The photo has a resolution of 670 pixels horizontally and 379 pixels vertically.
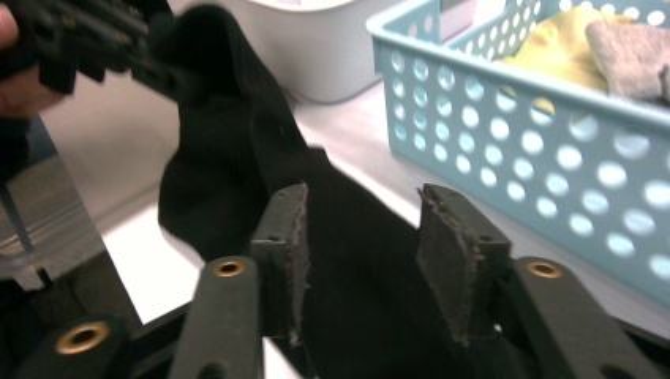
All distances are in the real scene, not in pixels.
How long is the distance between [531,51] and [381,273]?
9.31 inches

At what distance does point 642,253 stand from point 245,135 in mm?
219

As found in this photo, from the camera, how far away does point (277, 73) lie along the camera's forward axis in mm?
296

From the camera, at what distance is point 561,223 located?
0.16 meters

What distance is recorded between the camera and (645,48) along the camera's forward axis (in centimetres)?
21.7

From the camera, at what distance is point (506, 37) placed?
268mm

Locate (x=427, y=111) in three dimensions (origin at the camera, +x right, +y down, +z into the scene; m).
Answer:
(0.050, -0.042, 0.182)

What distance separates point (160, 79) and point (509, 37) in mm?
257

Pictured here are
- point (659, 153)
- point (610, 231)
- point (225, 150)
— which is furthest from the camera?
point (225, 150)

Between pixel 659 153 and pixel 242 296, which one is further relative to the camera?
pixel 659 153

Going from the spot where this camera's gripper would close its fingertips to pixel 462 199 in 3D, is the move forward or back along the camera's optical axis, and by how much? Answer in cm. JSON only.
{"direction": "back", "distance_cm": 2.2}

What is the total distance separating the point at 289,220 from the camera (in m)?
0.08

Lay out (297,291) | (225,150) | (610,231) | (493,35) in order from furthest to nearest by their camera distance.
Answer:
(493,35) > (225,150) > (610,231) > (297,291)

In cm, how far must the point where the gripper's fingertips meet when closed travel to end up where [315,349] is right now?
7.2

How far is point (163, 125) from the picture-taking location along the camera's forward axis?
292 mm

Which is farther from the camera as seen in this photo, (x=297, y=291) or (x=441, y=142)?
(x=441, y=142)

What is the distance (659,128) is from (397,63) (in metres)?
0.11

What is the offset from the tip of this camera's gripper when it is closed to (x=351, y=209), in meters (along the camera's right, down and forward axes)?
(0.001, 0.005, 0.086)

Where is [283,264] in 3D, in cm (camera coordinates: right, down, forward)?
(-1.1, 1.6, 7.4)

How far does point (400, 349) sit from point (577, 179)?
3.93 inches

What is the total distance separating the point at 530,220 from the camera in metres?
0.17

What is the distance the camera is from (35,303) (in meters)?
0.30

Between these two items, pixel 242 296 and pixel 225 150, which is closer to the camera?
pixel 242 296

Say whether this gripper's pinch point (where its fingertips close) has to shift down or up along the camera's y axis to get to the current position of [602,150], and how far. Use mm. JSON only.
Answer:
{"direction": "up", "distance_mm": 21}

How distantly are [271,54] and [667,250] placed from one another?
27.1 centimetres

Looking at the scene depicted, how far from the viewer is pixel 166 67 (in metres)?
0.18

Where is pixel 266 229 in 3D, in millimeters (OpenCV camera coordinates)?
(-16, 9, 79)
